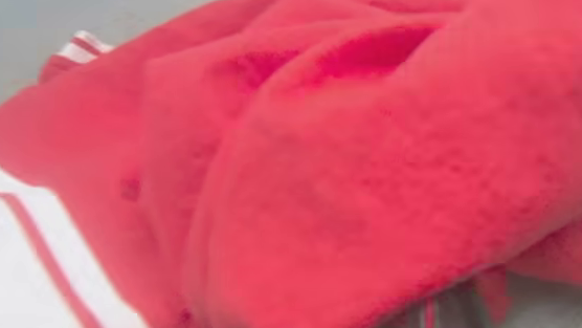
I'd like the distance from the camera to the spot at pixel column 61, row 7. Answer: 64.9 cm
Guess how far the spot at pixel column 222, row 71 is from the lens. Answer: 14.4 cm
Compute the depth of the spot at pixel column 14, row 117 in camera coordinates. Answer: 23.4 cm
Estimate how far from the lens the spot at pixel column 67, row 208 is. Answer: 18.2 cm
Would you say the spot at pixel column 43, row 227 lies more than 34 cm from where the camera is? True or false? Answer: False
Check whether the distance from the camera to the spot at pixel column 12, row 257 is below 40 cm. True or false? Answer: True
